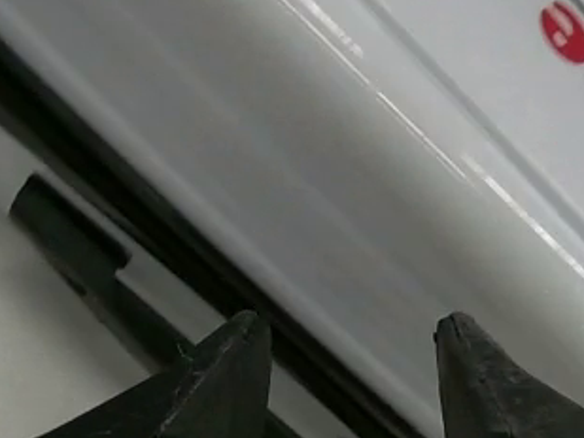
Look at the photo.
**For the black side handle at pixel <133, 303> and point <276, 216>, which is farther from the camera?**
black side handle at pixel <133, 303>

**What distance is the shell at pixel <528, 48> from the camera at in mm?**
206

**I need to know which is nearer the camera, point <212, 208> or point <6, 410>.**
point <212, 208>

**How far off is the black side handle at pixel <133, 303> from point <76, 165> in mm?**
66

